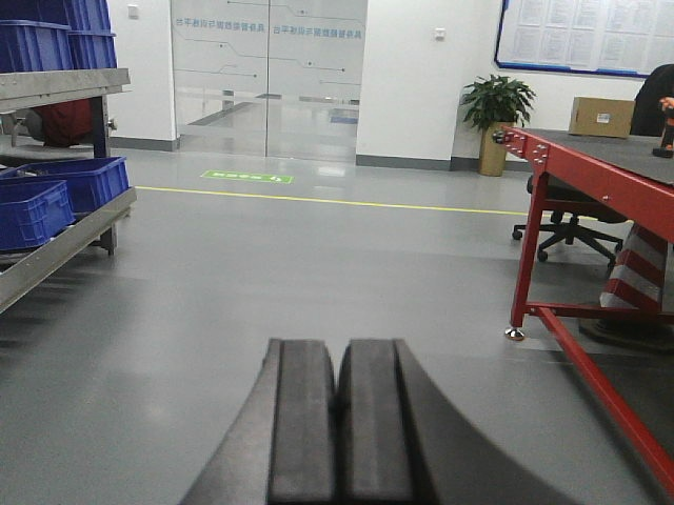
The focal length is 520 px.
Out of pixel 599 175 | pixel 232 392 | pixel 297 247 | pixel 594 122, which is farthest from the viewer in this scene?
pixel 297 247

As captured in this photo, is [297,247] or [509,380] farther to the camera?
[297,247]

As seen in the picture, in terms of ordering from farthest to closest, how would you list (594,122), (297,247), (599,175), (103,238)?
(297,247) > (103,238) > (594,122) > (599,175)

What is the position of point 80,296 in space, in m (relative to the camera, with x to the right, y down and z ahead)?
(-1.066, 0.244, 2.164)

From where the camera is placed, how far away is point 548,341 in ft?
6.80

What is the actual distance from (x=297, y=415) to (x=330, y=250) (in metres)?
2.77

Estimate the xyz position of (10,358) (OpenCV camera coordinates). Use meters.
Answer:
(-1.083, 0.399, 1.728)

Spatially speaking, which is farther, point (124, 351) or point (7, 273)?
point (124, 351)

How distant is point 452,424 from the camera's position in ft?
0.28

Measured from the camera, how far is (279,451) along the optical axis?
82mm

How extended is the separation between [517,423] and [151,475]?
1.05m

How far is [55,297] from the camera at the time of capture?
7.047ft

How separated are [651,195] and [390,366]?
1228 mm

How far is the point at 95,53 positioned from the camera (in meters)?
2.06

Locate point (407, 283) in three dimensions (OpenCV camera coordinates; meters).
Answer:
(0.332, 0.224, 2.513)

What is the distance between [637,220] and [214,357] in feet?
4.42

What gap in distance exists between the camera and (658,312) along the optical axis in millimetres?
2080

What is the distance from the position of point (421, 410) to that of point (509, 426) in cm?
165.5

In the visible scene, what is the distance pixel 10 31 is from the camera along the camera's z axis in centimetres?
151.3

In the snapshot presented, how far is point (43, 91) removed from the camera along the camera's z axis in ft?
5.38

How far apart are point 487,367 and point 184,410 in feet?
3.38

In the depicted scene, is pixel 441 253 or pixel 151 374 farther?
pixel 441 253

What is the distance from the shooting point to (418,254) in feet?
9.50
